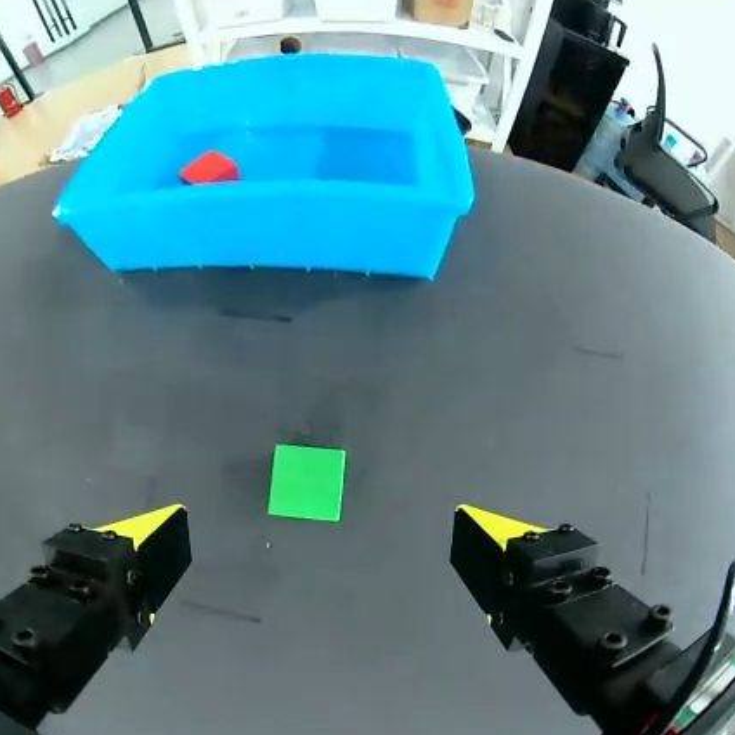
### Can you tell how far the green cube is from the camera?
0.140 meters

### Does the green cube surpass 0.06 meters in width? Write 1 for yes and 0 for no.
0

